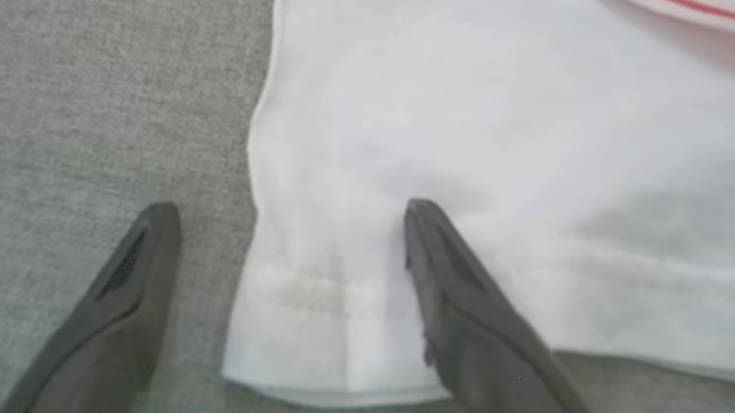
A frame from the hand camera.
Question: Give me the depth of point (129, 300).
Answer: 77 millimeters.

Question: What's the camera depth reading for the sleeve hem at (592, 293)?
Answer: 105 millimeters.

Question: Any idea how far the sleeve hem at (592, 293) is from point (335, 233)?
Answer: 46 millimeters.

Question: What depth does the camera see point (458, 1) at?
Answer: 130 millimeters.

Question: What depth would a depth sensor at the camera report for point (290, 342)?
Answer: 92 millimeters.

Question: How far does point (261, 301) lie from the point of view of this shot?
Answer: 94 millimeters.

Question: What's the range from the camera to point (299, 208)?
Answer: 102 millimeters.

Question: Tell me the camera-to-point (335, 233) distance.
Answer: 103 millimeters.

